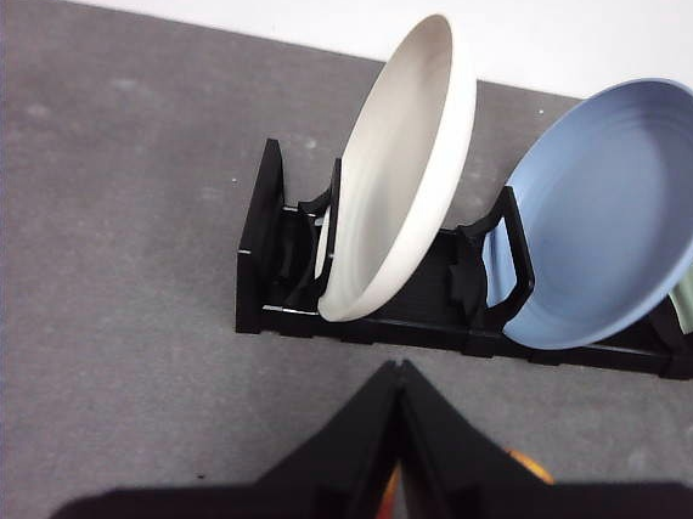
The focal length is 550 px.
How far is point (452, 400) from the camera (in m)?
0.377
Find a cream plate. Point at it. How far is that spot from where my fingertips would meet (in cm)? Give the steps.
Where the fingertips would meet: at (401, 399), depth ≈ 12.3 cm
Cream plate: at (405, 169), depth ≈ 36.3 cm
Ahead = object depth - fingertip depth = 36.3 - 12.3 = 24.0 cm
Right of the fingertips ≈ 0.5 cm
Down from the fingertips ≈ -9.4 cm
Straight-line distance = √(ahead² + right² + down²) = √(24.0² + 0.5² + (-9.4)²) = 25.8 cm
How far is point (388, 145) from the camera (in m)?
0.407
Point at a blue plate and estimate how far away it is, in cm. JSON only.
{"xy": [620, 213], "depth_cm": 38.4}
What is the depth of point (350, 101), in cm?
62.7
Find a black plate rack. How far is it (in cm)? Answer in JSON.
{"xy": [400, 309], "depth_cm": 41.8}
